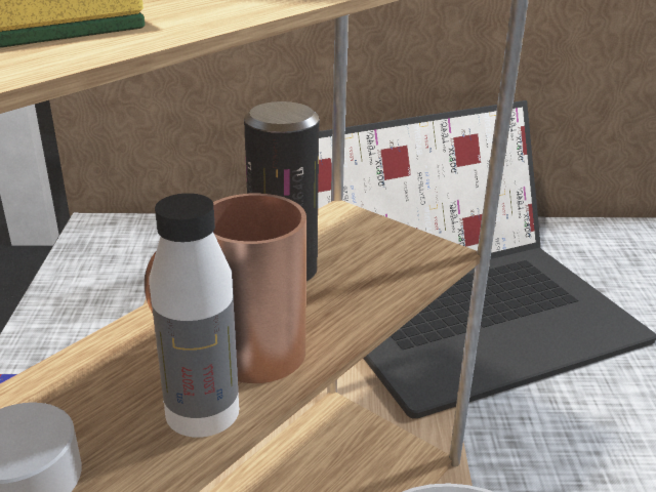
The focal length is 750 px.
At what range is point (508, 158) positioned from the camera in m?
1.063

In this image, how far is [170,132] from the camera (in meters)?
1.144

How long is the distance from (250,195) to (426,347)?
1.531 ft

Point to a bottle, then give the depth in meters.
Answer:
(194, 318), 0.396 meters

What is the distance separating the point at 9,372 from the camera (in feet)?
2.813

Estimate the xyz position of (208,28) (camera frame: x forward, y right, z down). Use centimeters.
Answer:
(32.2, -5.1, -9.4)

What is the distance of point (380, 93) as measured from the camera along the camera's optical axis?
1118 mm

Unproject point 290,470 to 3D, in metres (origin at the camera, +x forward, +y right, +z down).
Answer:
(0.728, -0.036, 0.219)

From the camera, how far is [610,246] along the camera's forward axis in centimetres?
113.2

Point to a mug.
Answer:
[263,282]

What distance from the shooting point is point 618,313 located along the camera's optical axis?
0.959 m

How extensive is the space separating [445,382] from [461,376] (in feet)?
0.489

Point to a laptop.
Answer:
(523, 281)

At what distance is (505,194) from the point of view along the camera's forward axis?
106.8 cm

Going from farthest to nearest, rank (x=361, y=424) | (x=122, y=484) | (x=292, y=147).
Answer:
(x=361, y=424)
(x=292, y=147)
(x=122, y=484)

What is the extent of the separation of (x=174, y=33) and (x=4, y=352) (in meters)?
0.692

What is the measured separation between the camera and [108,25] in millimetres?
310

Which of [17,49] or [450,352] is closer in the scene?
[17,49]

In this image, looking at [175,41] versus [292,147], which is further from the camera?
[292,147]

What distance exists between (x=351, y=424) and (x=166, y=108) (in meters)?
0.585
